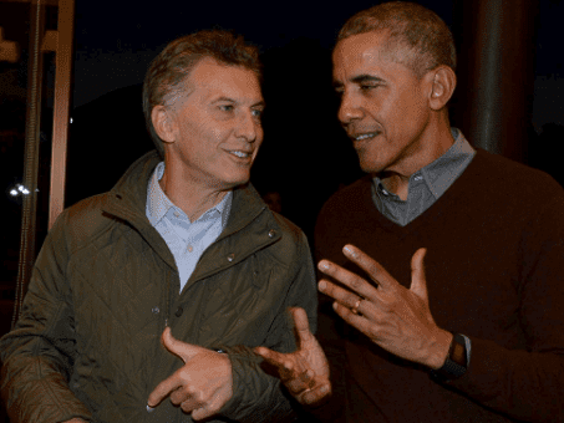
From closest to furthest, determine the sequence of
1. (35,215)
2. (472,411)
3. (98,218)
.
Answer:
1. (472,411)
2. (98,218)
3. (35,215)

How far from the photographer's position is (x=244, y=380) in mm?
1491

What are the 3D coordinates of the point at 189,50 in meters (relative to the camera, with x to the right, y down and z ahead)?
(-0.30, -0.53, 1.82)

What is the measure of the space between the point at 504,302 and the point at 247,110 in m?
0.98

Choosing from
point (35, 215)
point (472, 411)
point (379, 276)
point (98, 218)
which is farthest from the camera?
point (35, 215)

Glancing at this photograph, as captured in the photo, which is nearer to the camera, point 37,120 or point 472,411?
point 472,411

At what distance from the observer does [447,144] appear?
1754 millimetres

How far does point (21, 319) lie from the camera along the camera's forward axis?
1.66 metres

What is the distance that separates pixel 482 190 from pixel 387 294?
553 mm

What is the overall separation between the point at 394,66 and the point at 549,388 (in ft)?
3.32

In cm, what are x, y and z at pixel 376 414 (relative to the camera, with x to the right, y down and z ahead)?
(27, 58, 155)

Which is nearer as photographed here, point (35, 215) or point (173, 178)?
point (173, 178)

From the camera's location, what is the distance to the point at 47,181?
2.96 m

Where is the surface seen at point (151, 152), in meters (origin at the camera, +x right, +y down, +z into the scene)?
(-0.45, -0.21, 1.95)

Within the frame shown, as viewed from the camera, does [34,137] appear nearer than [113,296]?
No

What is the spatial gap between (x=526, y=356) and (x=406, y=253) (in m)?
0.44

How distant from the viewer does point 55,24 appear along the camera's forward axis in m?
2.95

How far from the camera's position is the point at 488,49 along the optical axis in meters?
3.21

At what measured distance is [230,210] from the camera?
1.79 metres

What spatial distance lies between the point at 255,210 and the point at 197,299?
1.10 feet

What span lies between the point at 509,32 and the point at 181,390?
2.80 meters

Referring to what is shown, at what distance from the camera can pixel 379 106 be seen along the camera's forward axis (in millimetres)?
1696

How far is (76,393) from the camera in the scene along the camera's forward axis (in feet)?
5.38
